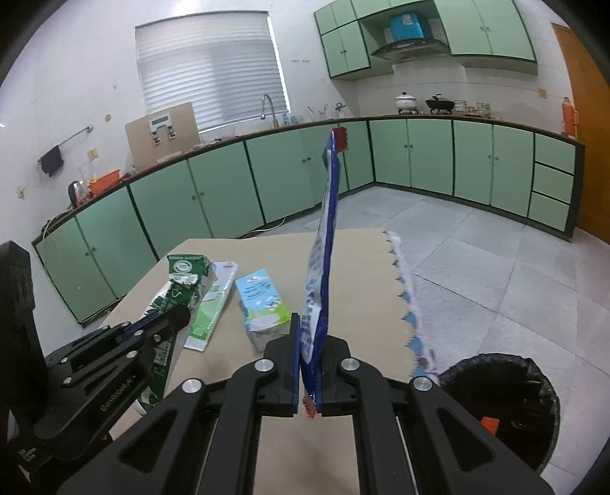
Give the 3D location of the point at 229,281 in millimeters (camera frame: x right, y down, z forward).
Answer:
(-118, 36, 347)

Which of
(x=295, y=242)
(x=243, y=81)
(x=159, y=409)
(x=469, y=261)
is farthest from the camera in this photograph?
(x=243, y=81)

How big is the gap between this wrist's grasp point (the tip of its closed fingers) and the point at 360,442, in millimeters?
84

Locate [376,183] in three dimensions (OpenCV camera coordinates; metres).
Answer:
(0.770, -0.825, 2.402)

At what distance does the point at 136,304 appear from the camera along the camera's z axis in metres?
0.378

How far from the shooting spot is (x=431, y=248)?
121.0cm

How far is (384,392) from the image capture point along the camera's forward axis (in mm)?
62

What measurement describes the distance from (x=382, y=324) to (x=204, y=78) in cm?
233.7

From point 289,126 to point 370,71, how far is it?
4.475ft

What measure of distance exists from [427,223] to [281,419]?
5.307ft

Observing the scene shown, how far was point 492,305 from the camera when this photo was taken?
756 mm

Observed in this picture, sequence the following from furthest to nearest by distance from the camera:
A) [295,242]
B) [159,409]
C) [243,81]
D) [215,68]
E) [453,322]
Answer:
[243,81] > [215,68] > [453,322] > [295,242] > [159,409]

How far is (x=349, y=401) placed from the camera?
64mm

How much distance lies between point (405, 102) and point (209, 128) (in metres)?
1.891

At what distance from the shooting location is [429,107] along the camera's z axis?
1.866 metres

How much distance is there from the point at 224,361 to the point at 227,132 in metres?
1.652

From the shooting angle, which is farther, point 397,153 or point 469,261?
point 397,153

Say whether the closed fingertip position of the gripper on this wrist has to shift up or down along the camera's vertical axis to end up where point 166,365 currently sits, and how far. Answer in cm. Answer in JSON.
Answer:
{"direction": "down", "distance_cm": 4.6}

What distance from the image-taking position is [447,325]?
2.474 ft

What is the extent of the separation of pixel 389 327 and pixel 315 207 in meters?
1.919

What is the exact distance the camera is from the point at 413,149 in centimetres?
182.3

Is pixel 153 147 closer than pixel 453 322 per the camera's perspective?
No

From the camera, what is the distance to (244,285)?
1.037 feet

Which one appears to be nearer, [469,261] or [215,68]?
[469,261]

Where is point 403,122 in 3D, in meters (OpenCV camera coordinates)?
(0.896, -1.255, 1.758)

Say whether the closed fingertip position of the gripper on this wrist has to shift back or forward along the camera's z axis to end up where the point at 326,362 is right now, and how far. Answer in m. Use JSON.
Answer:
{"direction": "back", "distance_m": 0.046}

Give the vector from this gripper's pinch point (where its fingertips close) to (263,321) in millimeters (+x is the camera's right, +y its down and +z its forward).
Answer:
(-48, 33, 120)
